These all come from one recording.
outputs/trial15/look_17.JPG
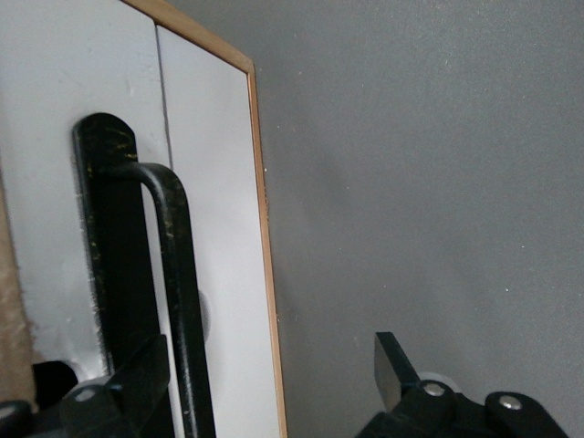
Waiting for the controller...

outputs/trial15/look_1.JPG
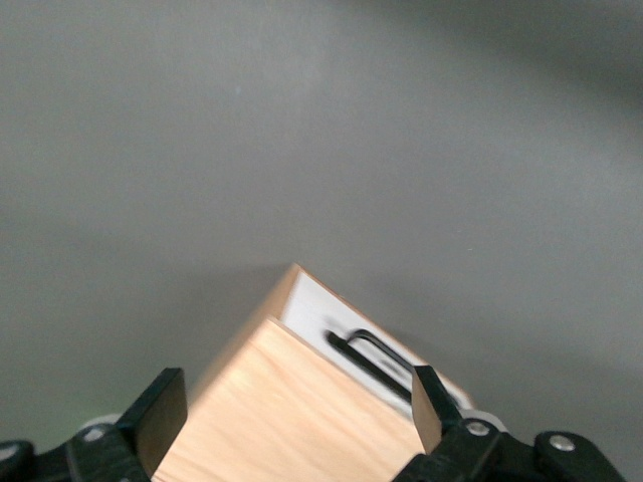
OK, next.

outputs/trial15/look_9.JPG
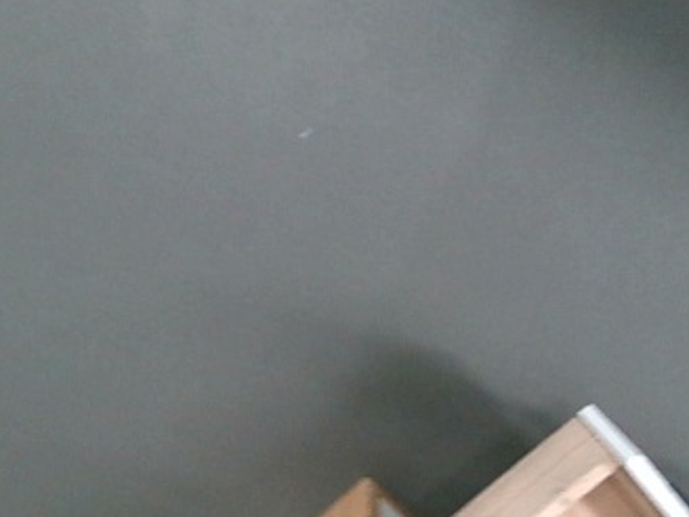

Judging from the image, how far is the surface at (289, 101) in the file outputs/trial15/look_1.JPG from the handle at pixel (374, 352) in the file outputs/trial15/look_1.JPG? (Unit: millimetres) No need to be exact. ~347 mm
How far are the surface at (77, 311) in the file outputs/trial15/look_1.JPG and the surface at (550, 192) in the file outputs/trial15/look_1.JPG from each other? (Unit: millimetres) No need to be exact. ~736 mm
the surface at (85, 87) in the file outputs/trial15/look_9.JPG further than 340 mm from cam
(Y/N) Y
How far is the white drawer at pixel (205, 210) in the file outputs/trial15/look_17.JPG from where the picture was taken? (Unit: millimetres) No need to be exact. ~212 mm
